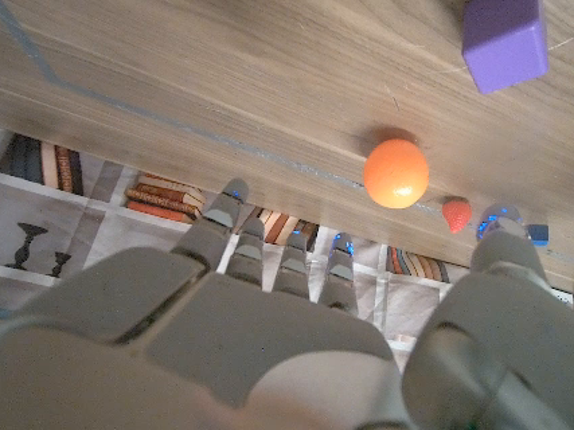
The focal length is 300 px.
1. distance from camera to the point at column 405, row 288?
around 71 cm
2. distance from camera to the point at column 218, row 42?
around 28 cm
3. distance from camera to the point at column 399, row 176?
around 30 cm
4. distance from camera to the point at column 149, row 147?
around 54 cm
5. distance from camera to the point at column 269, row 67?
around 29 cm
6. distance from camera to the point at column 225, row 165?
around 53 cm
